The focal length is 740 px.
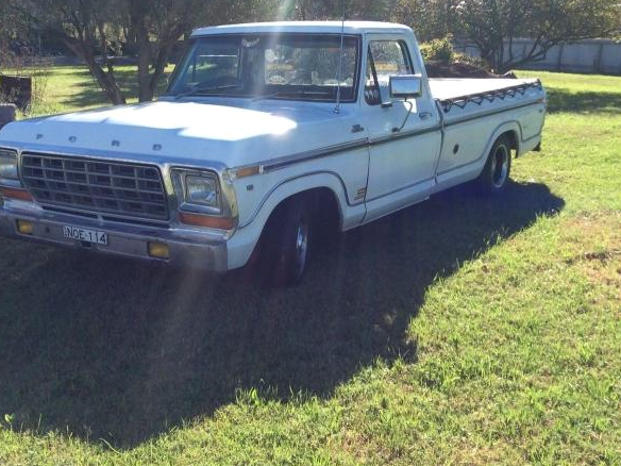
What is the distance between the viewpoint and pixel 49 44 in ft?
35.9

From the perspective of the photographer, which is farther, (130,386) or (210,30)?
(210,30)

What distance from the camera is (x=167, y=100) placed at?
5.90 meters

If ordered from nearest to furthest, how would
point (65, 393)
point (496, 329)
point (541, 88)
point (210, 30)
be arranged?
point (65, 393) < point (496, 329) < point (210, 30) < point (541, 88)

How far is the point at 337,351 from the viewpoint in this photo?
175 inches

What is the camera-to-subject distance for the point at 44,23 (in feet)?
28.3

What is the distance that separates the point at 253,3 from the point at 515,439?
23.1ft

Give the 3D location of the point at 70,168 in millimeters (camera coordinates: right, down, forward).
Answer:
(-1538, -413, 4758)

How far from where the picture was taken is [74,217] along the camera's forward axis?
490 centimetres

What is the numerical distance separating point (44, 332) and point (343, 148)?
7.64 ft

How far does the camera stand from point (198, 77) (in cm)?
606

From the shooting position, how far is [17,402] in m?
3.84

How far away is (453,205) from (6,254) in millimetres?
4331

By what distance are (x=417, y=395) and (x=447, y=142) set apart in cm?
332

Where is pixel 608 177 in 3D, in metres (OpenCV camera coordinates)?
(3.64, -0.68, 9.04)

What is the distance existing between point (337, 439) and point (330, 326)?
1270mm

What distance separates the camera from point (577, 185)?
860cm

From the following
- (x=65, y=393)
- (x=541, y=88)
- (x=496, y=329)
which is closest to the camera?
(x=65, y=393)

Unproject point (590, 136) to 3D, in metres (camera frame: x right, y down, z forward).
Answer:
(4.73, -1.63, 12.50)

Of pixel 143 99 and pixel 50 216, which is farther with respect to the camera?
pixel 143 99

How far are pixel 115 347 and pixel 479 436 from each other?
219 cm

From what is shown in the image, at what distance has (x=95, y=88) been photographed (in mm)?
22456
